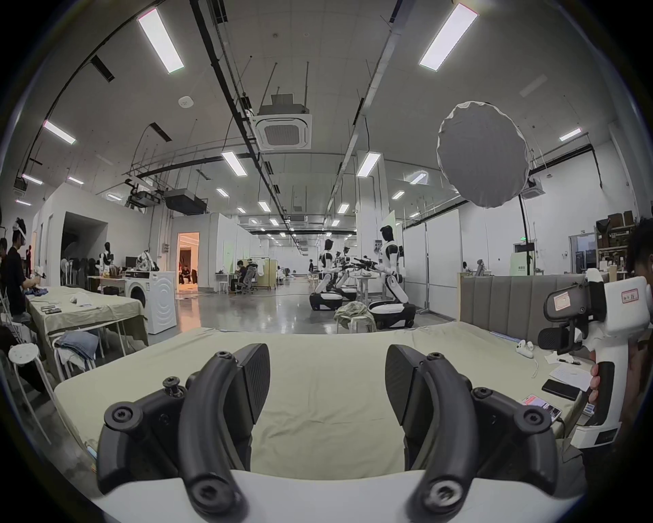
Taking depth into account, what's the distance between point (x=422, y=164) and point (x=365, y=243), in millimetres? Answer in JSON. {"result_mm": 4369}
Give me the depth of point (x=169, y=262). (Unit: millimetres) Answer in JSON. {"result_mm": 6235}
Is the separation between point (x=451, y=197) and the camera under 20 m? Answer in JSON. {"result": true}
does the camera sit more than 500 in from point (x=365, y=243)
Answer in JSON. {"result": false}
